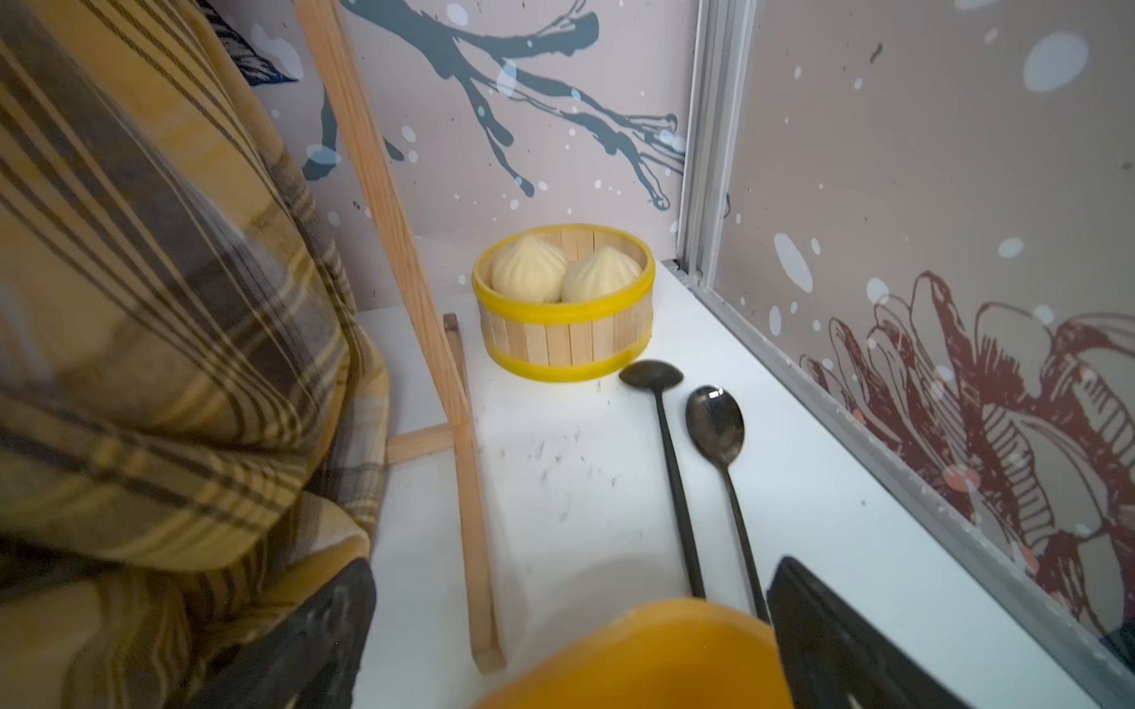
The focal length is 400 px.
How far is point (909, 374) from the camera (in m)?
0.291
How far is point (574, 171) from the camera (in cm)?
47.5
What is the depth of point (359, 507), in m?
0.228
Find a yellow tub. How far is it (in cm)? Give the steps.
Position in the image: (550, 341)
Endpoints: (479, 303), (651, 303)
Size in pixels = 651 − 479 = 172 px
Actual size ≈ 13.9 cm
Distance = focal length × actual size ÷ size in pixels = 400 × 13.9 ÷ 172 = 32.3 cm
